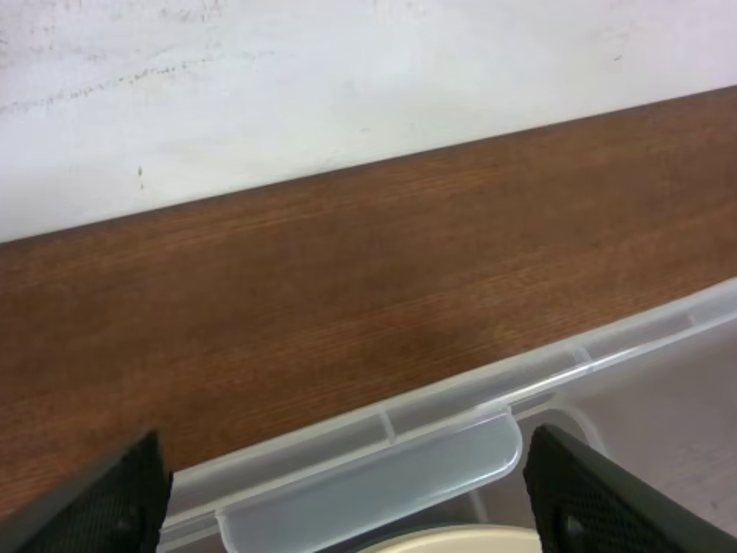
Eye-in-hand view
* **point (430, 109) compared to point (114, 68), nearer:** point (114, 68)
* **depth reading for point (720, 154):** 328 mm
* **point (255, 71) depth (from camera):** 223 mm
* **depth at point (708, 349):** 275 mm
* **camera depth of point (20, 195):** 242 mm
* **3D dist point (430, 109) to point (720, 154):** 198 mm
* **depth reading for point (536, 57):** 279 mm
